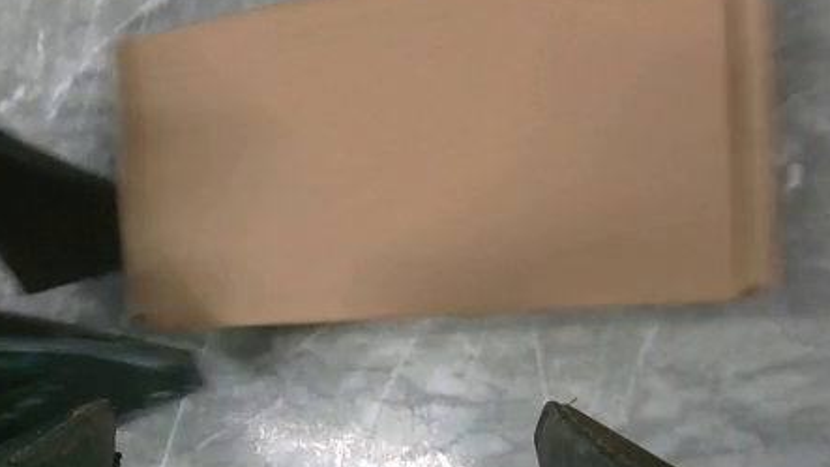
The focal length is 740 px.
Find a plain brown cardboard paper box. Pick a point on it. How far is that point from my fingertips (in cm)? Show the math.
Where the fingertips would meet: pixel (324, 421), depth ≈ 14.9 cm
Plain brown cardboard paper box: pixel (531, 128), depth ≈ 18.2 cm
Ahead = object depth - fingertip depth = 18.2 - 14.9 = 3.3 cm
Right of the fingertips ≈ 5.0 cm
Down from the fingertips ≈ -6.8 cm
Total distance = √(ahead² + right² + down²) = √(3.3² + 5.0² + (-6.8)²) = 9.1 cm
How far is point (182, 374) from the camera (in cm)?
21.6
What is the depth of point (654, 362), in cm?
22.7
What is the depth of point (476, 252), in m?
0.192
